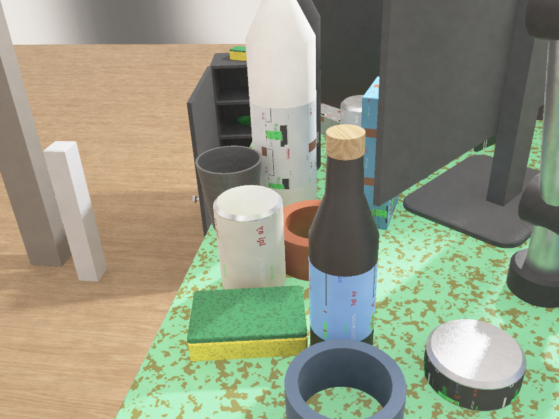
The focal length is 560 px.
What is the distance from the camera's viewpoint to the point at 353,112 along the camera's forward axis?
2.562 ft

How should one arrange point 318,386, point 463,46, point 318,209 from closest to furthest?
point 318,209, point 318,386, point 463,46

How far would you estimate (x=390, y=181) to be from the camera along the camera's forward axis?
0.57 meters

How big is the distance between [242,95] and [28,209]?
91.2cm

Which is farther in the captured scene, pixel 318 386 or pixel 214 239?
pixel 214 239

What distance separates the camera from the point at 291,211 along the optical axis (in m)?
0.69

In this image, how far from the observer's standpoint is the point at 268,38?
65.9cm

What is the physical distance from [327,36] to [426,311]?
71.7 cm

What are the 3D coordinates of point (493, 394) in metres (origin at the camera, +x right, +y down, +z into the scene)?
(0.178, 0.154, 0.461)

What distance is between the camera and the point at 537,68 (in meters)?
0.67

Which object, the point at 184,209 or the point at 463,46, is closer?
the point at 463,46

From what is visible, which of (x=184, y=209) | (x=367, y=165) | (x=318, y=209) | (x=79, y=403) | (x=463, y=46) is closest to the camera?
(x=318, y=209)

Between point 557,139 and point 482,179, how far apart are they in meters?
0.33

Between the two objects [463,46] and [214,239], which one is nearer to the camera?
[463,46]

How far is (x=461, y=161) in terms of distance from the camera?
2.863 feet

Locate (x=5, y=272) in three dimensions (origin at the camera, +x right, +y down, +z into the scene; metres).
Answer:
(-1.071, 0.248, 2.176)

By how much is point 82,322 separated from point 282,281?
1.48 metres

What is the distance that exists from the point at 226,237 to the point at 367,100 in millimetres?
234

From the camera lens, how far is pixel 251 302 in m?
0.57

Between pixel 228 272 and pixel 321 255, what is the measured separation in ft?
0.57

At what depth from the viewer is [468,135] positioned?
0.66 meters

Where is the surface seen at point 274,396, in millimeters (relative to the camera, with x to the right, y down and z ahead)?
(-4, 168, 499)

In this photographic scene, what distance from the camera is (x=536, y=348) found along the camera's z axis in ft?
1.76
